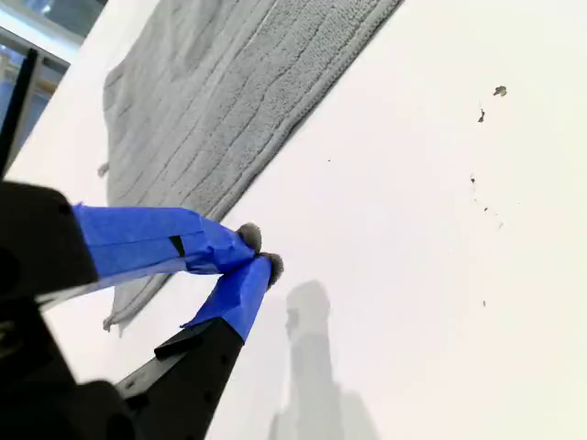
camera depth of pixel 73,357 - 28.2 cm.
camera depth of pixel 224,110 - 23.3 cm.
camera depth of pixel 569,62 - 11.2 cm.
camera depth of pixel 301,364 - 14.7 cm.
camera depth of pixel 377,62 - 16.4 cm.
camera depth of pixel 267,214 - 18.5 cm.
